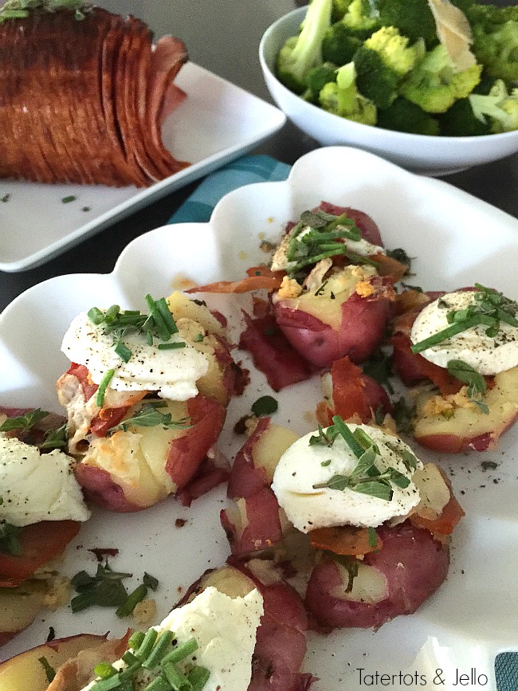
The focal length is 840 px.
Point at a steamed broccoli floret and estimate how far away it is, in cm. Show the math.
Position in the image: (385, 64)
Edge pixels: (369, 98), (400, 34)
Span in the image = sqrt((400 - 369)**2 + (98 - 34)**2) = 71 px
Real span ~ 3.3 cm
Depth = focal length * real span / span in the image = 840 * 3.3 / 71 = 39.0 cm
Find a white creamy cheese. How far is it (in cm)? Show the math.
Position in the image: (337, 500)
Edge pixels: (272, 484), (414, 483)
Span in the image = sqrt((414 - 272)**2 + (484 - 483)**2) = 142 px
Real span ~ 4.7 cm
Depth = focal length * real span / span in the image = 840 * 4.7 / 142 = 27.8 cm
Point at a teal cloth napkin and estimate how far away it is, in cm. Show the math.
Position in the image: (229, 184)
Edge pixels: (170, 219), (286, 163)
Span in the image = sqrt((286 - 170)**2 + (219 - 163)**2) = 129 px
Real span ~ 6.3 cm
Depth = focal length * real span / span in the image = 840 * 6.3 / 129 = 41.0 cm
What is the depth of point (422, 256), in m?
0.371
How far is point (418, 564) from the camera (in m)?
0.279
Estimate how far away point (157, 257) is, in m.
0.355
